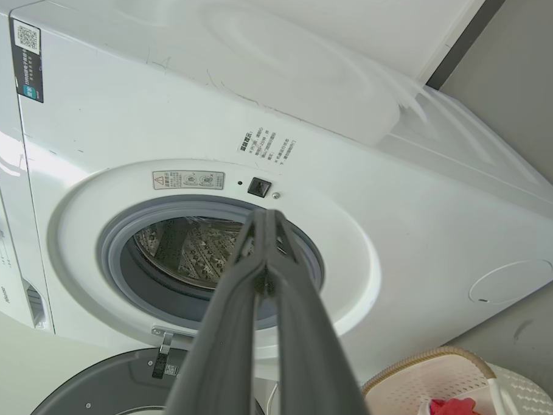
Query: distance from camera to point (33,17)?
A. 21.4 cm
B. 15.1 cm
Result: A
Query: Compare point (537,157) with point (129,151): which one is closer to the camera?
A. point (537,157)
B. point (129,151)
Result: B
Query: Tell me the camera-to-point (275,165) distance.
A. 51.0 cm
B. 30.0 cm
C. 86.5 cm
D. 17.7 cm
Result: B
